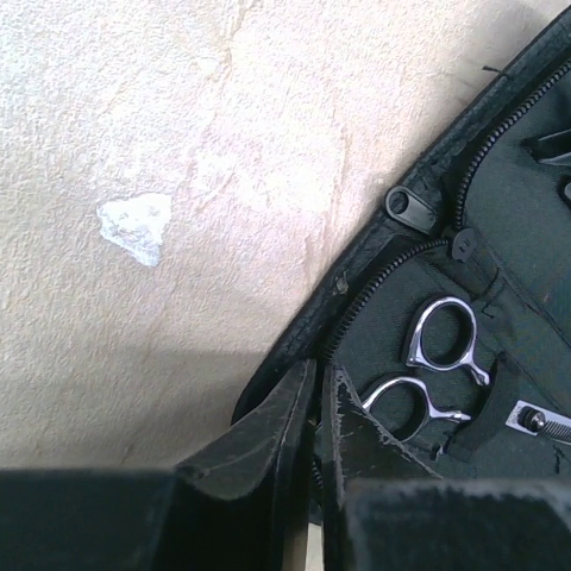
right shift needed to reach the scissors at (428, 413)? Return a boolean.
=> True
